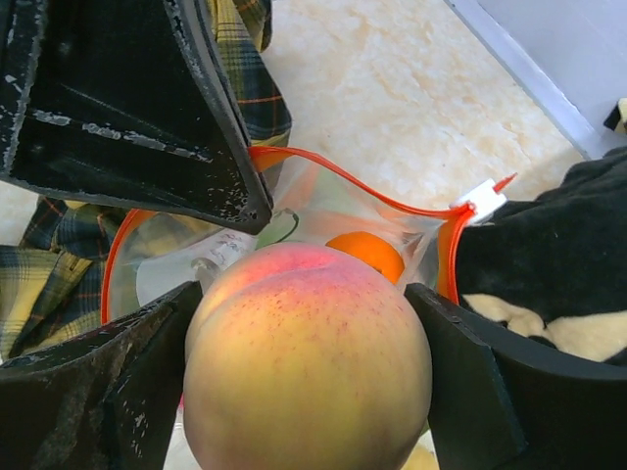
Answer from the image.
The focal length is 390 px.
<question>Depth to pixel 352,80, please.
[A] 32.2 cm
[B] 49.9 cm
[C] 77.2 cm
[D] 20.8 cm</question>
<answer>B</answer>
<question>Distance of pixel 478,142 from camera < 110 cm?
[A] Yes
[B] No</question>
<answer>A</answer>
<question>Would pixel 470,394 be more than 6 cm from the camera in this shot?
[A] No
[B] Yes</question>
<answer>B</answer>
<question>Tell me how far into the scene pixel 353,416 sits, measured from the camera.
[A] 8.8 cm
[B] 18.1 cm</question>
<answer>A</answer>
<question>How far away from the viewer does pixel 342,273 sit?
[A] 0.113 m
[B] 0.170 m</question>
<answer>A</answer>
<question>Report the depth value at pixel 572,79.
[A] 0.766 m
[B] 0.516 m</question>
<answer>B</answer>
